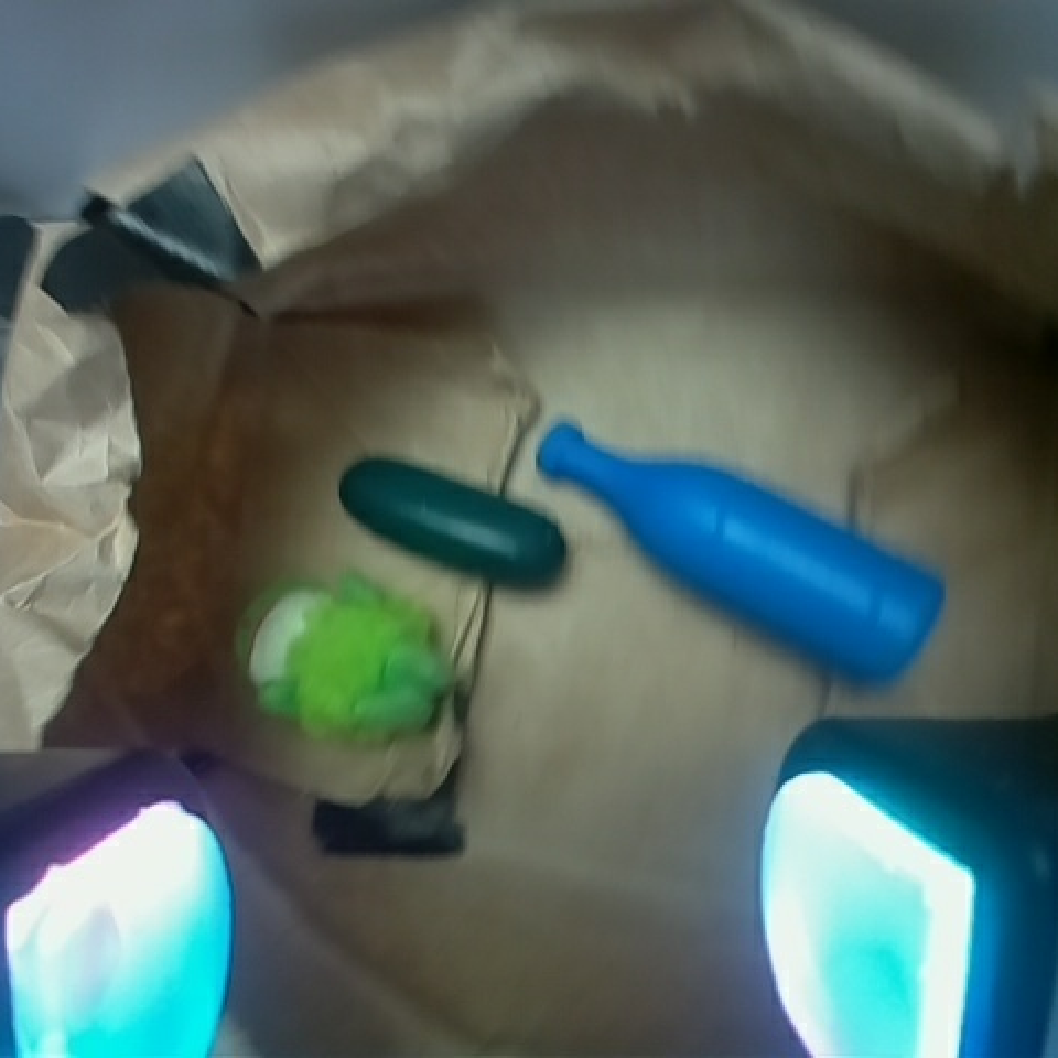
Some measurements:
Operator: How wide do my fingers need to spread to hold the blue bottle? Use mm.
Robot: 32
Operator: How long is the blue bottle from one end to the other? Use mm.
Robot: 110
